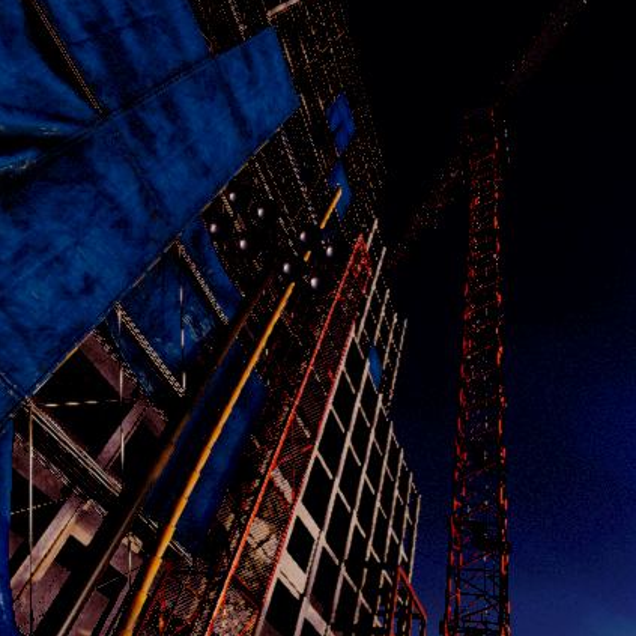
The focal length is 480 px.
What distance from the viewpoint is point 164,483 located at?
1527 centimetres

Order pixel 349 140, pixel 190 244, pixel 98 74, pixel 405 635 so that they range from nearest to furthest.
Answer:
pixel 98 74 → pixel 190 244 → pixel 405 635 → pixel 349 140

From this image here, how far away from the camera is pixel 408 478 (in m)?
48.0

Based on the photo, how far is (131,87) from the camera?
56.2ft

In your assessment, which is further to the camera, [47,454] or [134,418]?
[134,418]

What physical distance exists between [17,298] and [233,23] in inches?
733

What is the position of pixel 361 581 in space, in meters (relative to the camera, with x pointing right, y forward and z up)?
(3.20, 32.84, -19.21)

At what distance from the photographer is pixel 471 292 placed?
38036 millimetres

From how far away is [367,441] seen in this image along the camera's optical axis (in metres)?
38.3

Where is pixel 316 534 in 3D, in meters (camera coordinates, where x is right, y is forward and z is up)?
(-0.05, 28.02, -13.27)

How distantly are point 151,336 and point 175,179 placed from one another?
19.1ft

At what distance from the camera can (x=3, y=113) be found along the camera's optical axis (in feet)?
40.8

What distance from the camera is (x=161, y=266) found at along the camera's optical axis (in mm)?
17547

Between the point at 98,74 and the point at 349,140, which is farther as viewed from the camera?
the point at 349,140

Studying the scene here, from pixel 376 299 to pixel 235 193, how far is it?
51170 millimetres

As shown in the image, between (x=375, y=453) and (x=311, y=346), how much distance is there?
2037cm

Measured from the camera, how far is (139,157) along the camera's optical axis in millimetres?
16848

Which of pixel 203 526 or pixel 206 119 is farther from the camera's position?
pixel 206 119

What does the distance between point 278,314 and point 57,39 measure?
12150mm

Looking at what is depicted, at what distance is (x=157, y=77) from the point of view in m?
18.4

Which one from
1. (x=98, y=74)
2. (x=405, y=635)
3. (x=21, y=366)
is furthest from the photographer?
(x=405, y=635)

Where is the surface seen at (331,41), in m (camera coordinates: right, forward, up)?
(1.66, 53.37, 28.07)

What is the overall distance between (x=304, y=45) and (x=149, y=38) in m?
32.3
